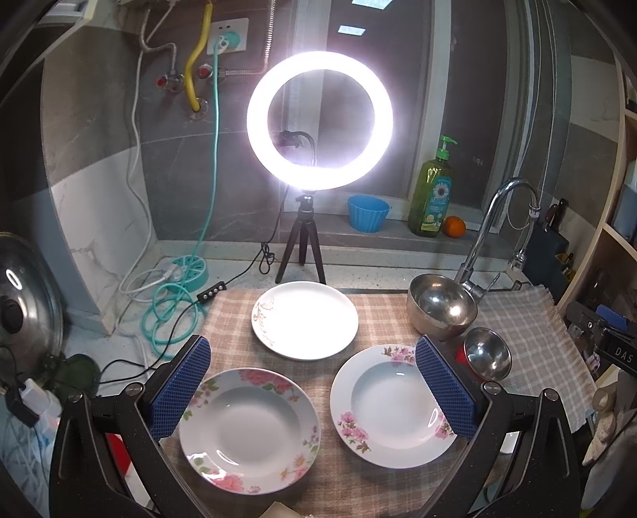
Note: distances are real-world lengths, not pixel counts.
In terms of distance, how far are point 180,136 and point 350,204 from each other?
44.5 centimetres

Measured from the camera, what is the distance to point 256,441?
0.25 metres

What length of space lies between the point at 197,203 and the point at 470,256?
65.7cm

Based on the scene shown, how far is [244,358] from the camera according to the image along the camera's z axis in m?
0.35

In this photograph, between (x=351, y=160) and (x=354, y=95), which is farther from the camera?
(x=354, y=95)

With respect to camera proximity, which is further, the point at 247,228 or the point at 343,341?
the point at 247,228

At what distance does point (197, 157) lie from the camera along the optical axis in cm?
47.2

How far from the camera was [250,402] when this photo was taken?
0.29 m

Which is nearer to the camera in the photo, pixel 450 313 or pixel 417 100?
pixel 450 313

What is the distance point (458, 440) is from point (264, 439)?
0.28m

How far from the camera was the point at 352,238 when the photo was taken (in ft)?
1.99

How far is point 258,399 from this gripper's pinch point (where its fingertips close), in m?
0.23

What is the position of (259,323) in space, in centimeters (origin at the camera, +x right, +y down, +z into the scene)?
(-9.1, 9.8, 39.4)

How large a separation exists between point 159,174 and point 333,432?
634 millimetres

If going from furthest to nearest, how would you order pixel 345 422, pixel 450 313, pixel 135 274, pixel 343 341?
pixel 135 274, pixel 450 313, pixel 343 341, pixel 345 422

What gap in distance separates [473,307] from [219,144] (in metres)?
0.62

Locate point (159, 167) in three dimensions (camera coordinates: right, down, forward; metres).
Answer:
(-0.373, -0.235, 0.473)

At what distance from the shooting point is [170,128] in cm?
42.1

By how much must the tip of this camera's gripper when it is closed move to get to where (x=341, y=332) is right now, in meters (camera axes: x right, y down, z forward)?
(0.047, 0.079, 0.268)

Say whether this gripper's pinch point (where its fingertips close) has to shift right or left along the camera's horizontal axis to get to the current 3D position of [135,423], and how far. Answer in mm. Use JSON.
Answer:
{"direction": "left", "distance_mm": 52}

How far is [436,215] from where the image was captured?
0.58 m

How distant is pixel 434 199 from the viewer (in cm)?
55.8

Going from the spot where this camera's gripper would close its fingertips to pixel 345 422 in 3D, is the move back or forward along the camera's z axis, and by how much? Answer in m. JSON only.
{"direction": "forward", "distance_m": 0.130}

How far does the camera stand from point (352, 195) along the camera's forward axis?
2.203 ft

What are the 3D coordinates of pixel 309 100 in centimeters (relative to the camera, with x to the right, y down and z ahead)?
(-1.1, -41.0, 51.0)

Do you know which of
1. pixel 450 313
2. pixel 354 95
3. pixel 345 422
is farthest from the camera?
pixel 354 95

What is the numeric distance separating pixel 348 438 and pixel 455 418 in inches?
9.27
